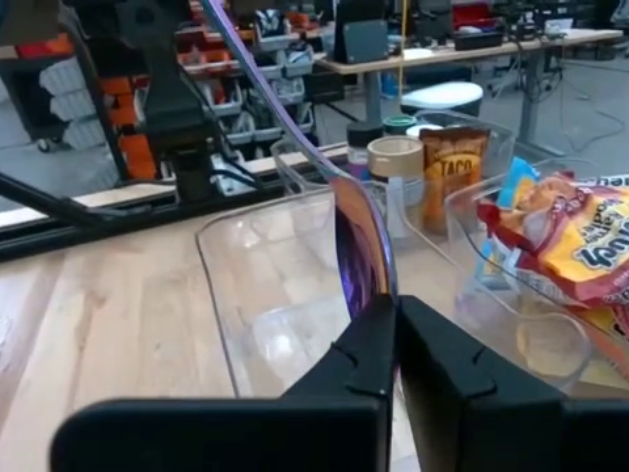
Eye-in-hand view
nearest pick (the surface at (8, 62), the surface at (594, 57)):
The surface at (8, 62).
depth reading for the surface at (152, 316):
0.43 m.
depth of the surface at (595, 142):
2.82 m.
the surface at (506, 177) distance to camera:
0.36 m.
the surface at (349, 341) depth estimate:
0.08 m.
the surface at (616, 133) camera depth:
2.93 m.
